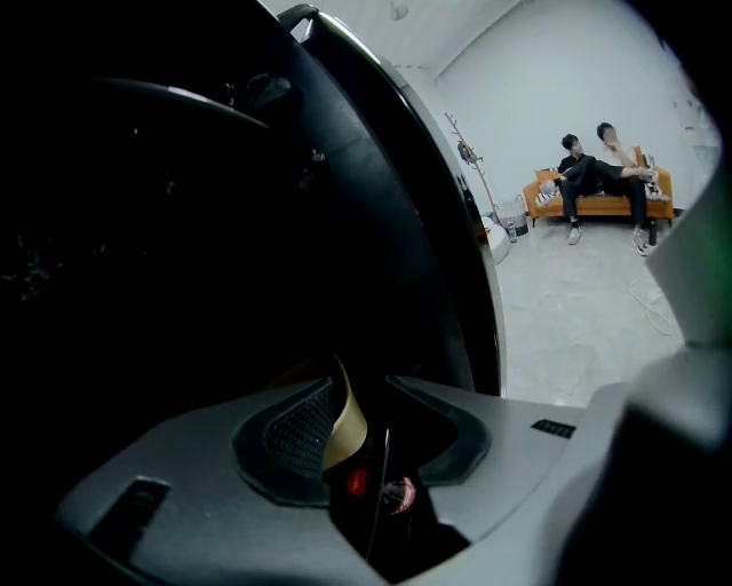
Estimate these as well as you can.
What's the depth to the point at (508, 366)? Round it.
about 0.7 m
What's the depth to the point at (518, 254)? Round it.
about 1.4 m
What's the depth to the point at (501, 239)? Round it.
about 1.5 m
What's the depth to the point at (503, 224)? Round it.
about 1.7 m
